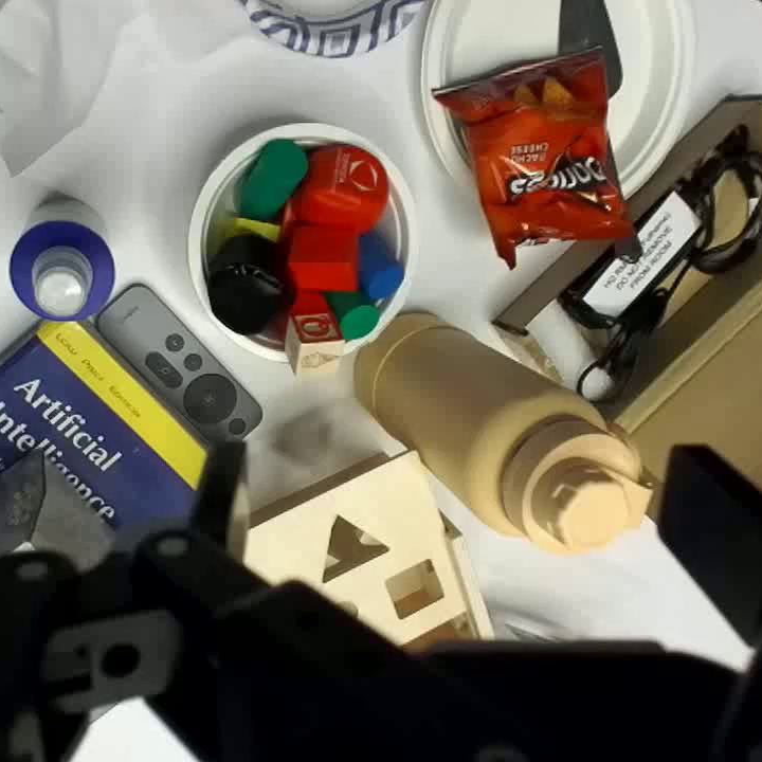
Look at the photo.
camera depth of the lid at (577, 493): 15 in
estimated depth of the remote at (144, 331): 21 in
